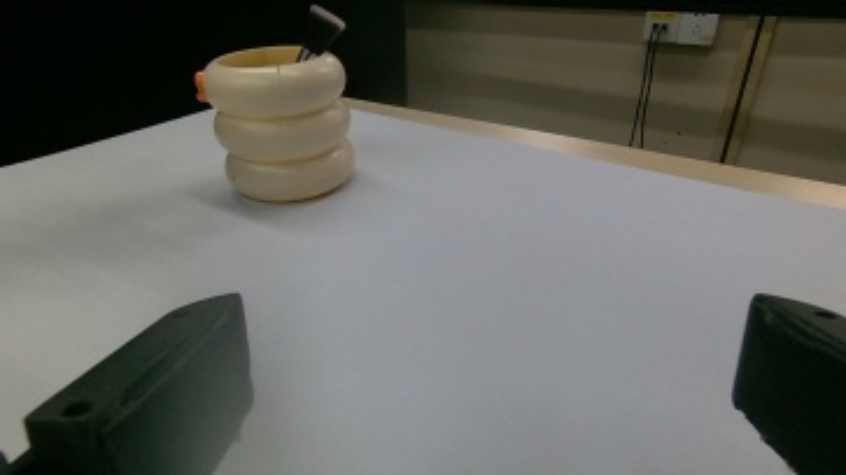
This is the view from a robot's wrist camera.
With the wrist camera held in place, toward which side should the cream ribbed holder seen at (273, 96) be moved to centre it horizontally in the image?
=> right
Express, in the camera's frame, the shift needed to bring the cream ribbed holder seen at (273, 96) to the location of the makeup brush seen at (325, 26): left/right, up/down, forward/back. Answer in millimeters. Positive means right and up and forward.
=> +28, +62, +29
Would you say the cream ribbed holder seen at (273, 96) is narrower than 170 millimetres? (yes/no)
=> Yes
